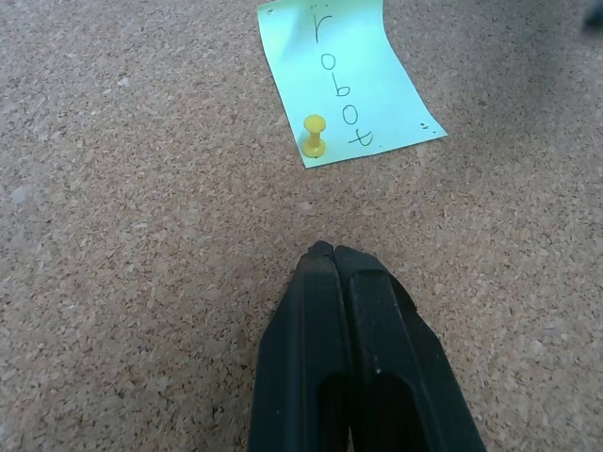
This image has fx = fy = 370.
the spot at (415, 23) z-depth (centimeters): 16.6
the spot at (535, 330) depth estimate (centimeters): 10.1
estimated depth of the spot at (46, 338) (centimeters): 9.4
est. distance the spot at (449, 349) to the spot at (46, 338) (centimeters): 10.4
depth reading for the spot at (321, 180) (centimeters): 12.1
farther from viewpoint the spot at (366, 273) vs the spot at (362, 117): spot at (362, 117)
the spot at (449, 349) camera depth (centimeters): 9.7
